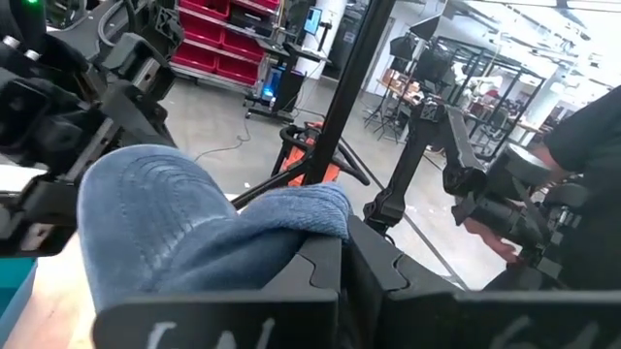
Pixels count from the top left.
spatial distance the surface at 575,86 to the surface at 411,48	2.51 m.
the surface at 578,73 depth value	4.68 m.
closer to camera (the surface at 227,142 vs the surface at 411,48)	The surface at 227,142.
the surface at 578,73 → the surface at 236,84 length	5.18 m.
the surface at 236,84 depth	4.78 m.
nearer of the surface at 575,86 and the surface at 38,45	The surface at 38,45.
